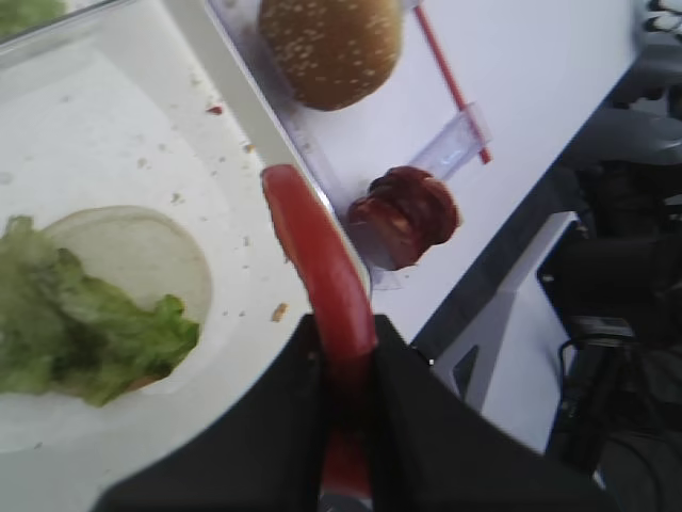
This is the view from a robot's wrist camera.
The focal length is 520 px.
> Give me the depth of the point at x=133, y=421. Give it in cm.
26.7 cm
> Please tell me whether the point at x=389, y=193 or the point at x=47, y=283 is farther from the camera.
The point at x=389, y=193
> If you measured from the camera, would the point at x=391, y=334 or the point at x=107, y=324 be closer?
The point at x=391, y=334
> Is the separation between the point at x=210, y=143 and the camera under 22 cm? Reply YES or NO.
NO
> Camera-to-point at x=399, y=395 range? Give it in cm.
8.1 cm
